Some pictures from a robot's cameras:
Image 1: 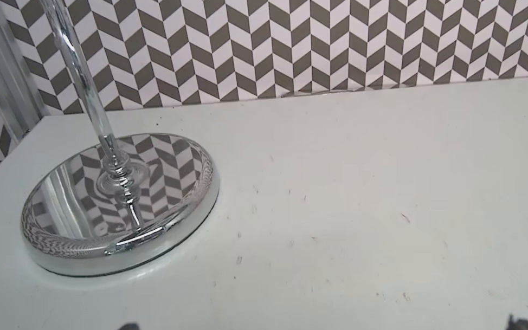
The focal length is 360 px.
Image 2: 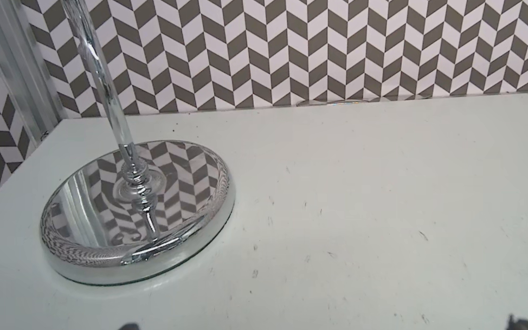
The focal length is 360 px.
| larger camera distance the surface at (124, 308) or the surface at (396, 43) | The surface at (396, 43). |
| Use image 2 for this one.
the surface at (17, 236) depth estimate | 12.9 in. |
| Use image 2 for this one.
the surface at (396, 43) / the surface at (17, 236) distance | 17.1 in. |
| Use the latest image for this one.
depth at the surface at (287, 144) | 15.3 in. |
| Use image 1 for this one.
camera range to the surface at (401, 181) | 12.3 in. |
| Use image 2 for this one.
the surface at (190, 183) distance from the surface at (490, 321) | 9.5 in. |
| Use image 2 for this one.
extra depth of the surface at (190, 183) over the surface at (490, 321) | 4.3 in. |
